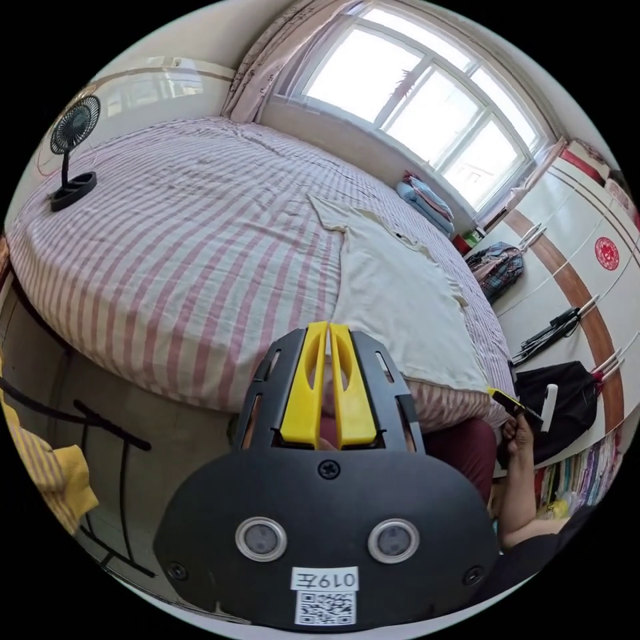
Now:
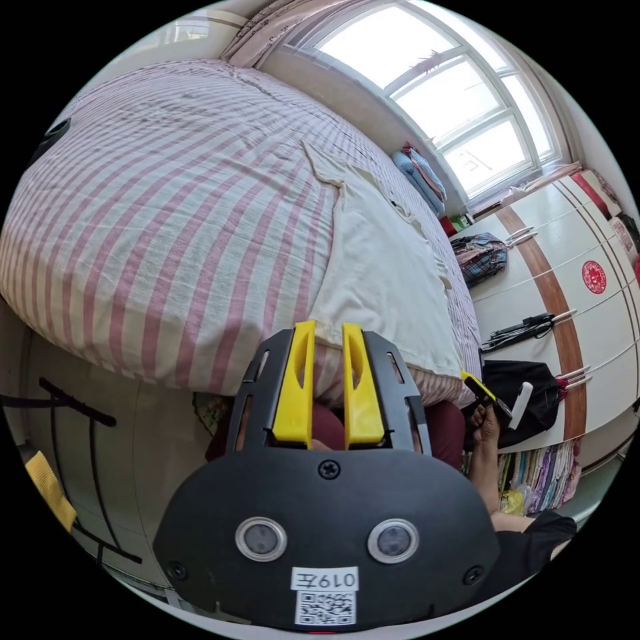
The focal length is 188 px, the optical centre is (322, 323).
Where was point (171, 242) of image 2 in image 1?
[215, 292]
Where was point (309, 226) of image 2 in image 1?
[320, 271]
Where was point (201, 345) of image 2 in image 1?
[240, 365]
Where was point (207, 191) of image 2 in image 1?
[236, 252]
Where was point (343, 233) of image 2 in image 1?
[349, 273]
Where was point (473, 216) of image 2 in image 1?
[484, 228]
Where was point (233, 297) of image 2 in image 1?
[263, 330]
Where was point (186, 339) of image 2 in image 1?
[229, 360]
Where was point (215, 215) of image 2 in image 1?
[244, 271]
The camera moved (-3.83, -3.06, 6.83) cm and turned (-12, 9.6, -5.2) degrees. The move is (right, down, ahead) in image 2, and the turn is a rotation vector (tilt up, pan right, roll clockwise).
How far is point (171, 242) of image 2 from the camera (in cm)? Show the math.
Same point in image 1: (215, 292)
Lens distortion: too large to triangulate
Estimated depth ≈ 18.0 cm
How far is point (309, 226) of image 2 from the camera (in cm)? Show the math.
Same point in image 1: (320, 271)
Lens distortion: too large to triangulate
Estimated depth ≈ 36.2 cm
